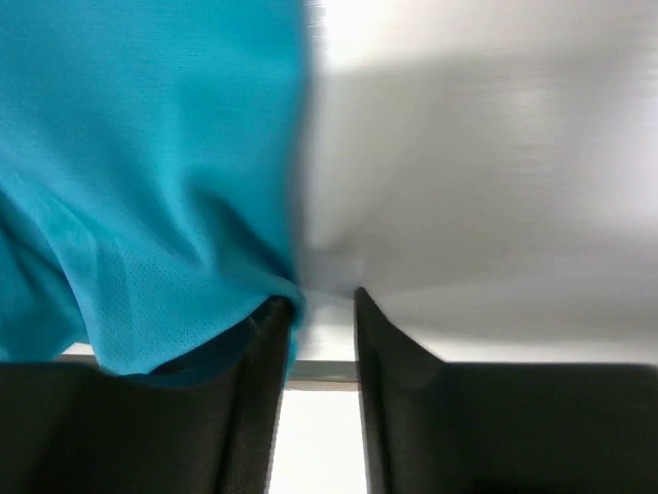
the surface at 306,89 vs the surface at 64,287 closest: The surface at 306,89.
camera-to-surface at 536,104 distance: 9.7 cm.
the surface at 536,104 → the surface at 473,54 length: 2.0 cm.
